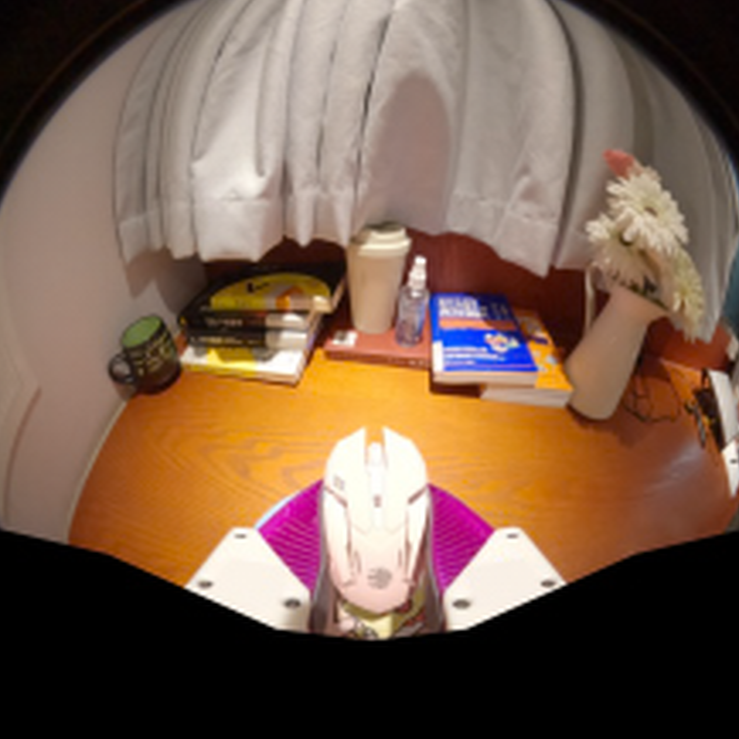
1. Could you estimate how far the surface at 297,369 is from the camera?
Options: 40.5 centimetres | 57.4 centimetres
40.5 centimetres
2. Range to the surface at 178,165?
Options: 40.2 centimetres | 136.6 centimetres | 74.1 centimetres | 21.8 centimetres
21.8 centimetres
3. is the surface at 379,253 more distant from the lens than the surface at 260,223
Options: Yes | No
Yes
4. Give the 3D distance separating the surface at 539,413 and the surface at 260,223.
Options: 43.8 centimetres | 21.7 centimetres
43.8 centimetres
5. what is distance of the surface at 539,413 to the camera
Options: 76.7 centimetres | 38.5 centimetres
38.5 centimetres
